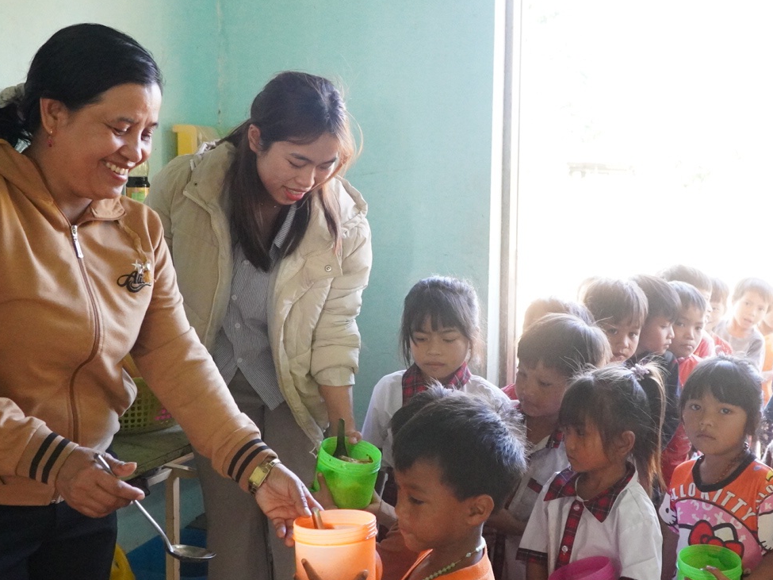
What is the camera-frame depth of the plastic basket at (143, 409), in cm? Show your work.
Edge pixels: (119, 421), (175, 421)
Real span parallel to the image plane ≈ 15.9 cm
Span in the image = 175 − 119 = 56 px
Focal length ≈ 850 px
Distance = focal length × real span ÷ span in the image = 850 × 15.9 ÷ 56 = 241.3 cm
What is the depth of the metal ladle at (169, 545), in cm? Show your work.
Edge pixels: (91, 455), (202, 561)
Real span parallel to the image plane ≈ 27.7 cm
Span in the image = √((202 − 91)² + (561 − 455)²) = 153 px
Distance = focal length × real span ÷ span in the image = 850 × 27.7 ÷ 153 = 153.9 cm
